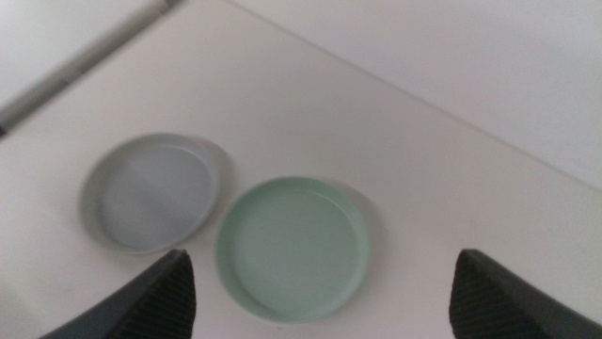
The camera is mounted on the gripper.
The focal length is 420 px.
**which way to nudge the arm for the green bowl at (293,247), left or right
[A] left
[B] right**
[A] left

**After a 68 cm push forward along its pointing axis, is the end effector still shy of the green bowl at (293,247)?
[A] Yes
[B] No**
[B] No

